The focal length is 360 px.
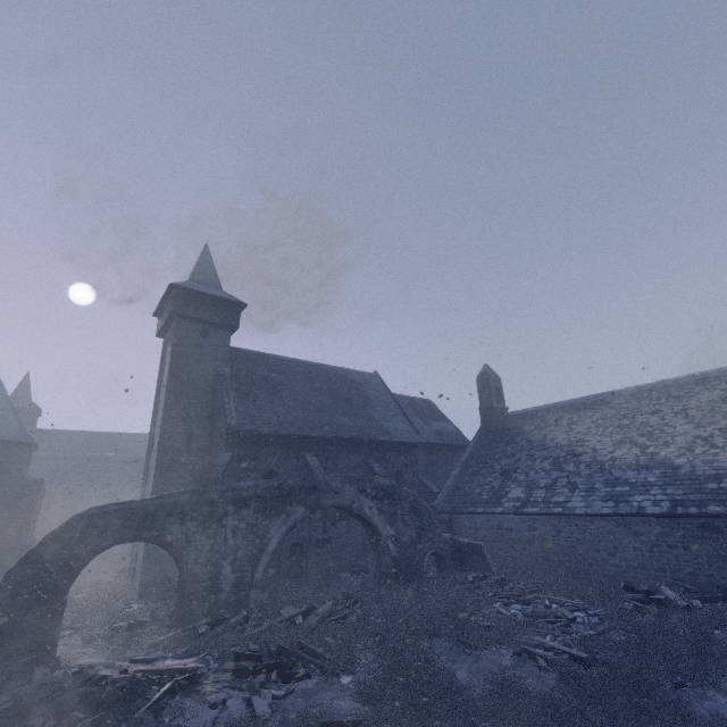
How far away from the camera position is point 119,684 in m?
7.28

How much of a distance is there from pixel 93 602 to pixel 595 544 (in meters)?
21.3

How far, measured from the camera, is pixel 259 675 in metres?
8.77

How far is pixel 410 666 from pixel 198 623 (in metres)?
6.85

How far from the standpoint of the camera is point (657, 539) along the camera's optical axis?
13.9 meters

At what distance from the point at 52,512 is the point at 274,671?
32289mm

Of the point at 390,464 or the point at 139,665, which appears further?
the point at 390,464

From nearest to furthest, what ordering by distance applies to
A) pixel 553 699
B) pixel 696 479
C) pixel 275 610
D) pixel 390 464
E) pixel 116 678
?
1. pixel 553 699
2. pixel 116 678
3. pixel 275 610
4. pixel 696 479
5. pixel 390 464

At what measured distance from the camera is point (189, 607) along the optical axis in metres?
11.3

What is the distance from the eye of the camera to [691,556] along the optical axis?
13039 millimetres

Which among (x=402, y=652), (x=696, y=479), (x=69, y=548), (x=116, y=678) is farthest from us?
(x=696, y=479)

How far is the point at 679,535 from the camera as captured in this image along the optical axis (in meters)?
13.4

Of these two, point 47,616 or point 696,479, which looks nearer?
point 47,616

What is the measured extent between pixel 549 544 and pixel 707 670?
374 inches

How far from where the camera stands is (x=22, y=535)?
1889cm

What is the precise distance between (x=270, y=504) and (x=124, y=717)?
713cm

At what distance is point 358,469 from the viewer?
21.4 metres

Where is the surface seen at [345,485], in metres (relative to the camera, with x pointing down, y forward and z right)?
(5.21, 15.52, -0.75)

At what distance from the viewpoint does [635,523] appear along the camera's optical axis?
47.4 ft

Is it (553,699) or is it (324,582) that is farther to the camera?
(324,582)

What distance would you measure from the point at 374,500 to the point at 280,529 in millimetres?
4373

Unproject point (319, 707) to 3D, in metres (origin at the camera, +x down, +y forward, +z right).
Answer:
(6.89, 7.29, -0.88)

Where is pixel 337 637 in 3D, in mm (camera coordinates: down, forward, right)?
(7629, 10109, -711)
